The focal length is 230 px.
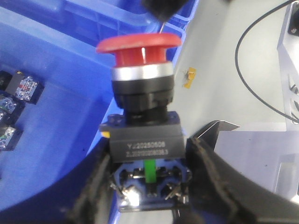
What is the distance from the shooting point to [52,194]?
70mm

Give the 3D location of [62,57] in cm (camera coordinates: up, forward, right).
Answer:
(4.9, 25.4, -9.6)

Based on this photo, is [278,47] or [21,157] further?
[278,47]

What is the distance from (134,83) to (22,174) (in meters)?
0.317

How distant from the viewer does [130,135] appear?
0.106m

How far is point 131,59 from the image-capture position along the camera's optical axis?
3.96 inches

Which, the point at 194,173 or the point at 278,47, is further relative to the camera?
the point at 278,47

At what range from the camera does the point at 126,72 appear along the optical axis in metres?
0.100

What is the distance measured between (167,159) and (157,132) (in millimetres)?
15

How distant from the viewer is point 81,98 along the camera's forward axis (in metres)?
0.373

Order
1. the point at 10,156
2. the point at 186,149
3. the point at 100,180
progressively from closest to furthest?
1. the point at 100,180
2. the point at 186,149
3. the point at 10,156

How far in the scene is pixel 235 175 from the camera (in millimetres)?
83

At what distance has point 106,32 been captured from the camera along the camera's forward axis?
28.9 centimetres

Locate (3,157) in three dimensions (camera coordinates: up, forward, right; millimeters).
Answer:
(-80, 337, -212)

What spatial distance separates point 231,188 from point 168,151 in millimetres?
39

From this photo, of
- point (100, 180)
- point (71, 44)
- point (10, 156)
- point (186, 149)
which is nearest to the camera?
point (100, 180)

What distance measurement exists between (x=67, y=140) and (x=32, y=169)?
0.062 metres

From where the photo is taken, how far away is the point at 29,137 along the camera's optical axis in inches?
13.74

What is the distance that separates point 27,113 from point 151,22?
9.41 inches

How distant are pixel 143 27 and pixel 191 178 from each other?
190 millimetres

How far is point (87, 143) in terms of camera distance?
1.184 ft

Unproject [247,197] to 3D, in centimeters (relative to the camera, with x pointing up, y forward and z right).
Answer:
(-2.7, 6.6, 2.8)
